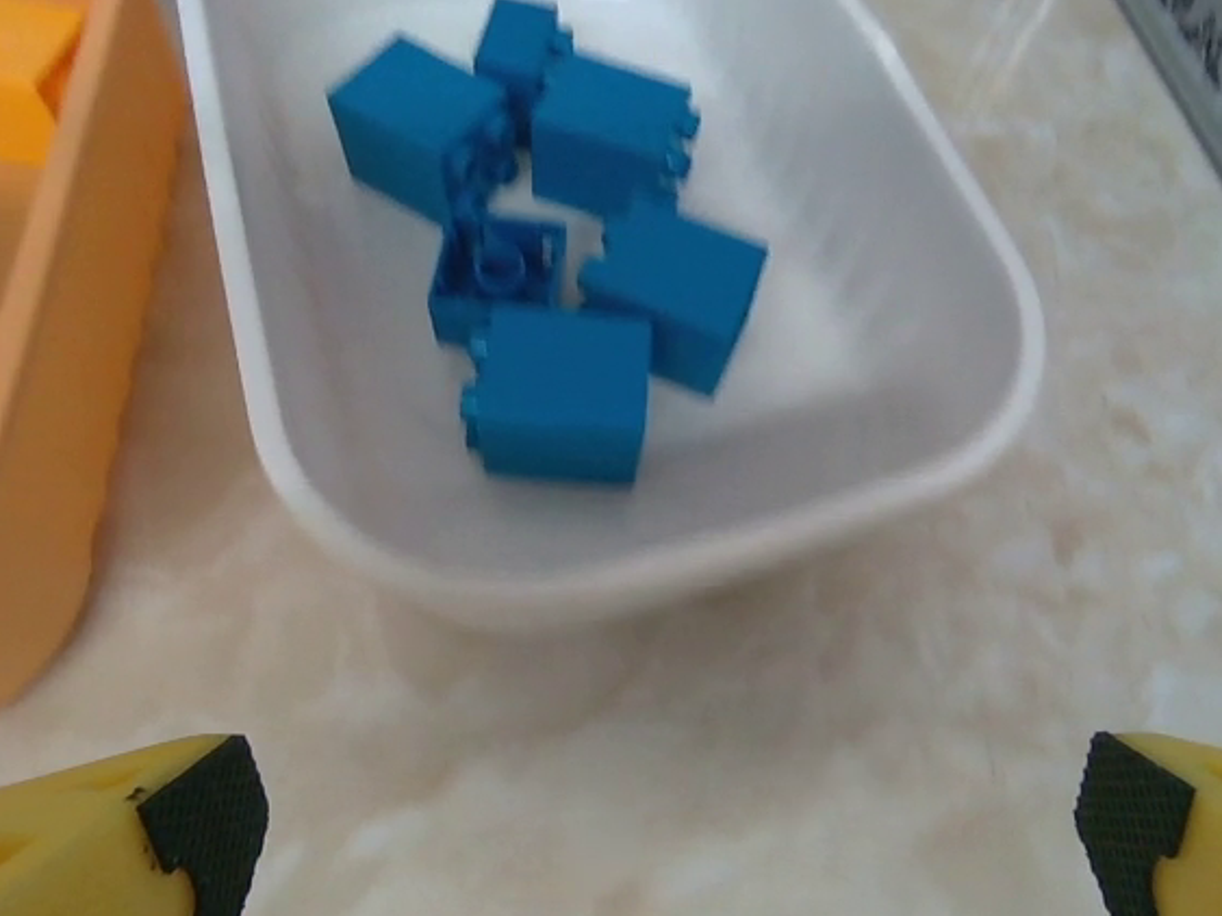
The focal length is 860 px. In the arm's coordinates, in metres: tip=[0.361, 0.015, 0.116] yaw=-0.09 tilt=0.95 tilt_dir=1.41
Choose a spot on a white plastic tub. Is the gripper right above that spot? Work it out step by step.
White plastic tub: pixel (884, 372)
Where the gripper would land: (627, 846)
Error right in the picture ≈ 0.067 m
Error up in the picture ≈ 0.116 m
Picture right, in the arm's axes = (cos(yaw), sin(yaw)) = (cos(-0.09), sin(-0.09)) = (0.996, -0.090)
Picture up, in the arm's axes = (-sin(yaw), cos(yaw)) = (0.090, 0.996)
Move = error right × picture right + error up × picture up = 0.067 × (0.996, -0.090) + 0.116 × (0.090, 0.996) = (0.077, 0.110) m
Goal = tip + move = (0.361, 0.015) + (0.077, 0.110) = (0.438, 0.125) m
Length of the move = √(0.077² + 0.110²) = 0.134 m
Lined up (within 0.02 m)? 0.134 ≥ 0.02, so no
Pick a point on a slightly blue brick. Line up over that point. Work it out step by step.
Slightly blue brick: pixel (426, 133)
Where the gripper would land: (627, 846)
Error right in the picture ≈ -0.059 m
Error up in the picture ≈ 0.172 m
Picture right, in the arm's axes = (cos(yaw), sin(yaw)) = (cos(-0.09), sin(-0.09)) = (0.996, -0.090)
Picture up, in the arm's axes = (-sin(yaw), cos(yaw)) = (0.090, 0.996)
Move = error right × picture right + error up × picture up = -0.059 × (0.996, -0.090) + 0.172 × (0.090, 0.996) = (-0.043, 0.177) m
Goal = tip + move = (0.361, 0.015) + (-0.043, 0.177) = (0.318, 0.192) m
Length of the move = √((-0.043)² + 0.177²) = 0.182 m
Lined up before moving (within 0.02 m)? 0.182 ≥ 0.02, so no
